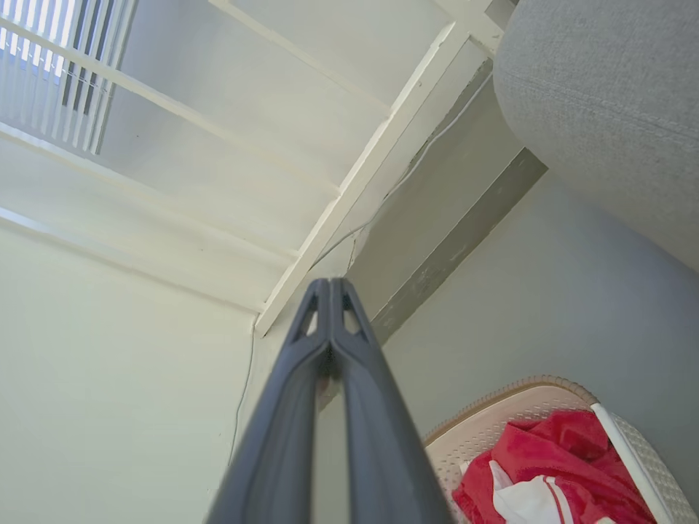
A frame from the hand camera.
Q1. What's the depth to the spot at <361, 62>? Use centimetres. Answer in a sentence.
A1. I'd estimate 84.1 cm.

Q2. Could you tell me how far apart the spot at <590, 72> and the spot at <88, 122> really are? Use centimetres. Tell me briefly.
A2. 96.4 cm or so.

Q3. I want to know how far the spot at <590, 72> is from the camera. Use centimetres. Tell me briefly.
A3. Approximately 24.3 cm.

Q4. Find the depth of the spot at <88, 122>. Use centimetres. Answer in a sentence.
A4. I'd estimate 77.7 cm.

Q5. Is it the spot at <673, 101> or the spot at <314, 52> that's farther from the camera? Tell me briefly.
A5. Looks like the spot at <314, 52>.

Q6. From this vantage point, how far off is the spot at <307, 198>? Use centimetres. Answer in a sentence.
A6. I'd estimate 101.4 cm.

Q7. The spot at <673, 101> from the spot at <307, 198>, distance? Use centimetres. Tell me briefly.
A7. About 87.7 cm.

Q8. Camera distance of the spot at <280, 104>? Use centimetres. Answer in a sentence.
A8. That's 86.2 cm.

